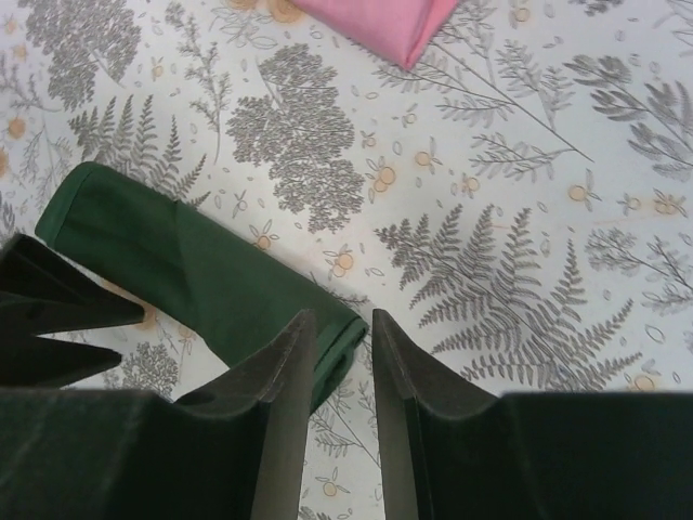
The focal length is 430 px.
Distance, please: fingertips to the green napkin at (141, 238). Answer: 0.212 meters
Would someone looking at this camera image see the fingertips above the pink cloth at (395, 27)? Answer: no
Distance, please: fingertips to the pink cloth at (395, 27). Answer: 0.187 meters
